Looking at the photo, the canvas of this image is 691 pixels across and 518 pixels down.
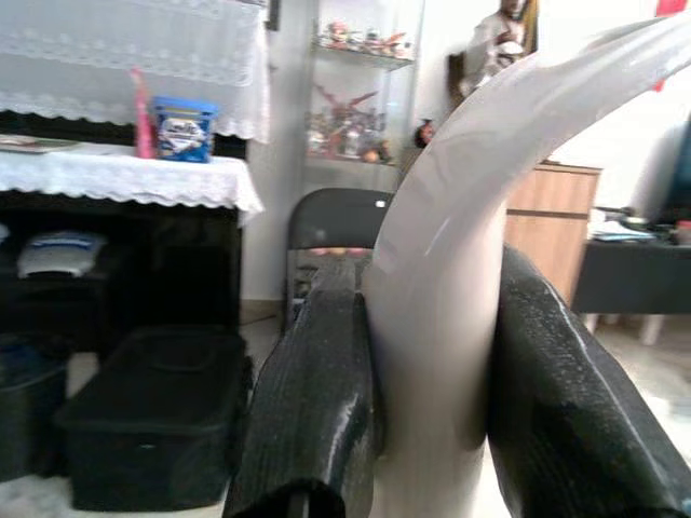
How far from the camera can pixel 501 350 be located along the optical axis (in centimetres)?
6.4

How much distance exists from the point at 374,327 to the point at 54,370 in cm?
116.9

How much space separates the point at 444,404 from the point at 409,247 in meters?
0.026

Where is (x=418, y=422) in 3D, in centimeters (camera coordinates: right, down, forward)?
(1.1, 2.7, 6.9)

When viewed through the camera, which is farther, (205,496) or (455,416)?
(205,496)

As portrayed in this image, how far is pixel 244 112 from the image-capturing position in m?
1.346

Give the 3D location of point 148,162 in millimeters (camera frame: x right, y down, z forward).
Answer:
(-523, -233, 1134)

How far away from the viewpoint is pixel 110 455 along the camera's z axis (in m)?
0.897

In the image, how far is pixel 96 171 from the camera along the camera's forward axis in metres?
1.099

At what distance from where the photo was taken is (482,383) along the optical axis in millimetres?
67

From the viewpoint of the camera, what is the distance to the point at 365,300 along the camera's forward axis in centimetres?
6.9

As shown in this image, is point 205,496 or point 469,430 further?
point 205,496

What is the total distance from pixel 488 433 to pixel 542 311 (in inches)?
0.90

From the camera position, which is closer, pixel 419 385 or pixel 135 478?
pixel 419 385

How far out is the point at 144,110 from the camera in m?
1.139

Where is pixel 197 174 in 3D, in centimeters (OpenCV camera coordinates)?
(-40.2, -20.6, 115.5)

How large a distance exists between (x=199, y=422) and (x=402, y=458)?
96.2 cm

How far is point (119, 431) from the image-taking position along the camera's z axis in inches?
34.81

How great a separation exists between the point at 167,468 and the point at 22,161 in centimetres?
81.6

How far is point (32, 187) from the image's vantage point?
3.516 feet
